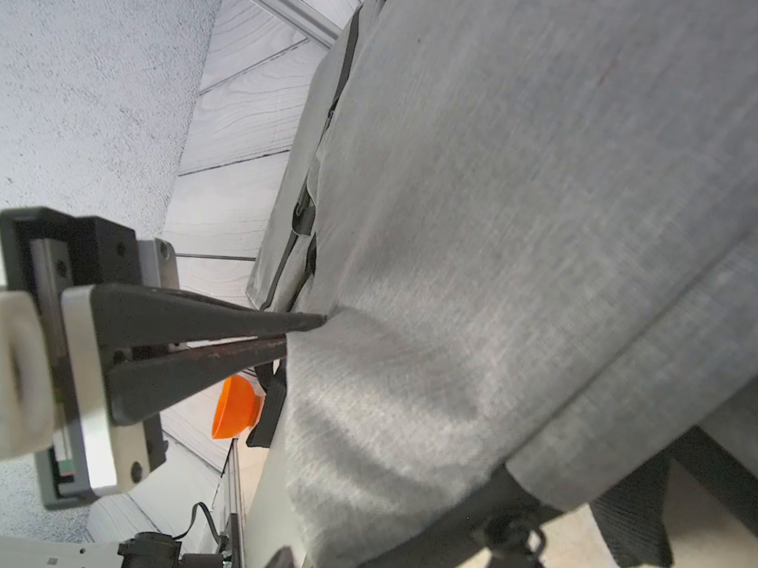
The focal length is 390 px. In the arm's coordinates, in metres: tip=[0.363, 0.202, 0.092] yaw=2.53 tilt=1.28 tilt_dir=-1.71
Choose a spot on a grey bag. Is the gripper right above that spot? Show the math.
Grey bag: at (624, 164)
Where the gripper would land: (603, 560)
Error right in the picture ≈ 0.073 m
Error up in the picture ≈ 0.056 m
Picture right, in the arm's axes = (cos(yaw), sin(yaw)) = (cos(2.53), sin(2.53)) = (-0.819, 0.574)
Picture up, in the arm's axes = (-sin(yaw), cos(yaw)) = (-0.574, -0.819)
Move = error right × picture right + error up × picture up = 0.073 × (-0.819, 0.574) + 0.056 × (-0.574, -0.819) = (-0.092, -0.004) m
Goal = tip + move = (0.363, 0.202) + (-0.092, -0.004) = (0.271, 0.198) m
Distance to move = √((-0.092)² + (-0.004)²) = 0.092 m
Lined up (within 0.02 m)? 0.092 ≥ 0.02, so no
